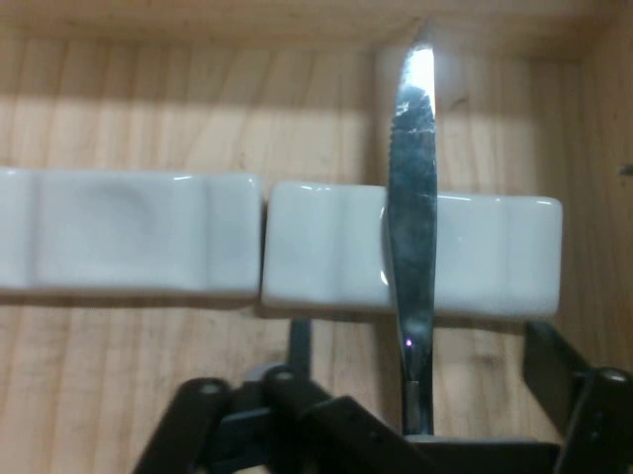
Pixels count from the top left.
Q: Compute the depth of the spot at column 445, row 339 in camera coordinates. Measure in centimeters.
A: ~23.0 cm.
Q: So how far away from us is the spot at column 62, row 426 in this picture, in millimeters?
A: ~216 mm.
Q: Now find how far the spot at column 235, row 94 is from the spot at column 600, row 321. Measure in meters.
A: ~0.171 m.
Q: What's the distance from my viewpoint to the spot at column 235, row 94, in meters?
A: ~0.252 m.
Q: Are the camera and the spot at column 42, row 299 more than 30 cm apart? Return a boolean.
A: False
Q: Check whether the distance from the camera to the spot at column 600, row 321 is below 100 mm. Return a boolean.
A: False
